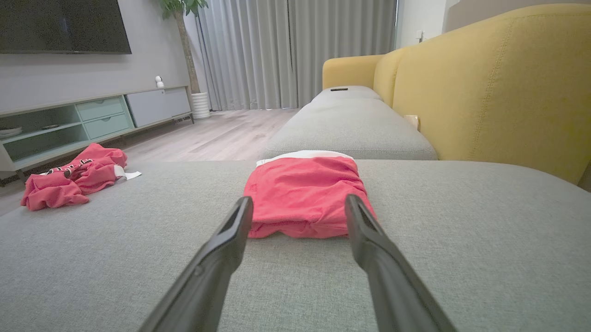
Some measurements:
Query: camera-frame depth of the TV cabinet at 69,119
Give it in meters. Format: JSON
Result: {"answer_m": 1.74}
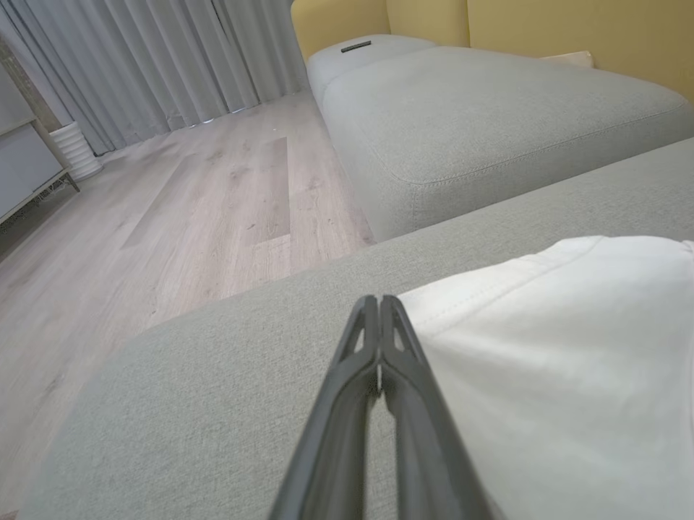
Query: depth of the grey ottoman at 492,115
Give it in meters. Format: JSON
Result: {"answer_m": 0.60}
